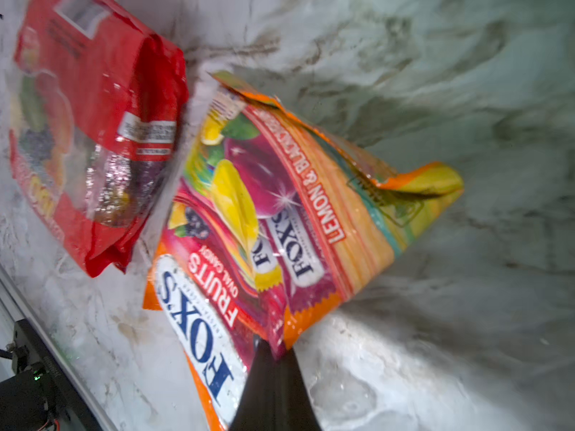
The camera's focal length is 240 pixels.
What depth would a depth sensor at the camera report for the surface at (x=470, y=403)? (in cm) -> about 10.6 centimetres
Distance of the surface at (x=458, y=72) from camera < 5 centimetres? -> nope
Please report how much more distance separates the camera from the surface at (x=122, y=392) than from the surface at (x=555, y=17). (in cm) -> about 13.0 centimetres
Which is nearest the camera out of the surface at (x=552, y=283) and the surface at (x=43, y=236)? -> the surface at (x=552, y=283)
